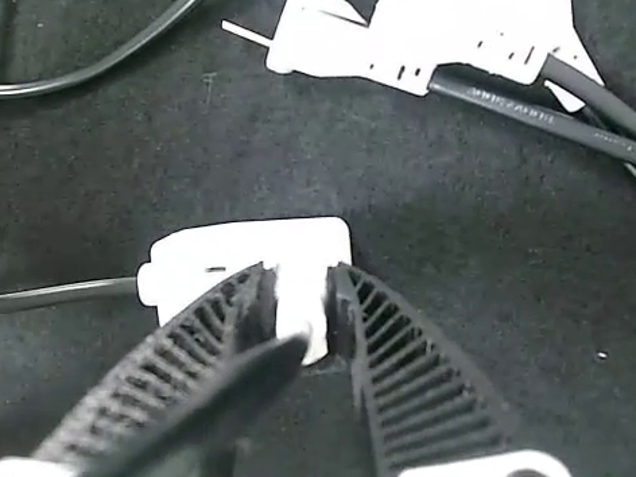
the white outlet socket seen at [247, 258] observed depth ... 145 mm
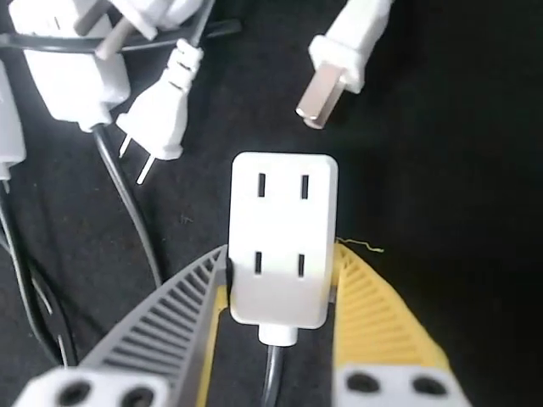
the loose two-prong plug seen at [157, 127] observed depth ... 135 mm
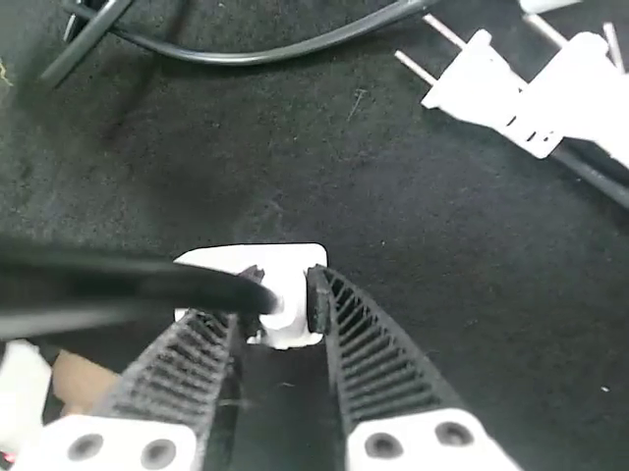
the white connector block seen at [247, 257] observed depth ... 140 mm
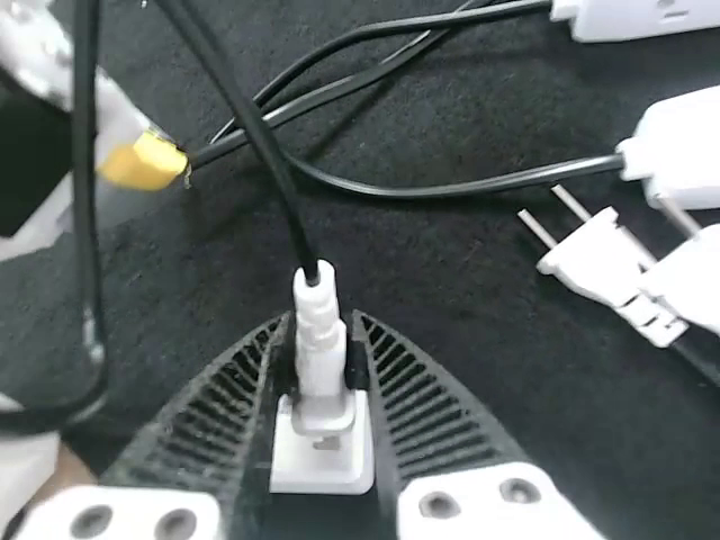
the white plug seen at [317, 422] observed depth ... 124 mm
